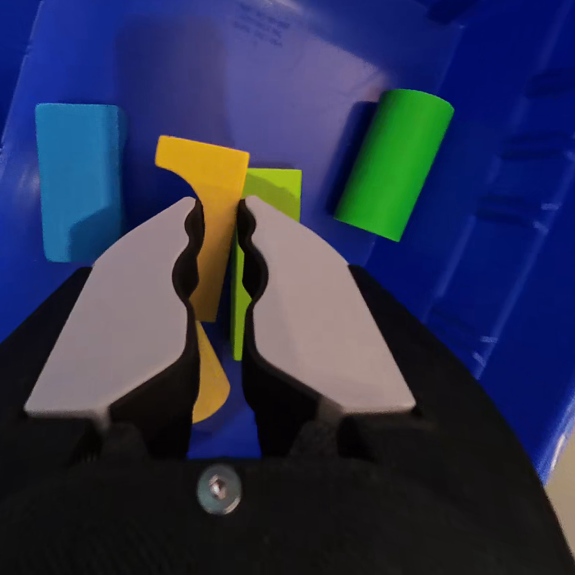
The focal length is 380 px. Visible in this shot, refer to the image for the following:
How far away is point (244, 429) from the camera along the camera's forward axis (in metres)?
0.220

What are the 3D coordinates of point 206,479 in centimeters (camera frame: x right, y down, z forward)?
(-1.2, 2.5, 5.6)

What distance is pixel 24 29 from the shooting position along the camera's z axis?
12.3cm

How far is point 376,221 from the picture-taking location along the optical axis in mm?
167

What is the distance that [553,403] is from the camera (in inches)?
4.92

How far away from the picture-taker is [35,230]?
0.156 meters

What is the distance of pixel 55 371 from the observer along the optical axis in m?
0.067

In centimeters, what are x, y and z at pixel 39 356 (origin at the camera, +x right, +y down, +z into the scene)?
(-4.8, 1.3, 6.9)

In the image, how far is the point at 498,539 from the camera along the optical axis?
0.198 ft

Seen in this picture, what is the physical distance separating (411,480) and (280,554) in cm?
2.3

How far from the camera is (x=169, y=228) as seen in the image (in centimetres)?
10.5

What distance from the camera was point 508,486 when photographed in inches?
2.59

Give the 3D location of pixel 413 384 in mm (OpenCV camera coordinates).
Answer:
(21, 16, 76)
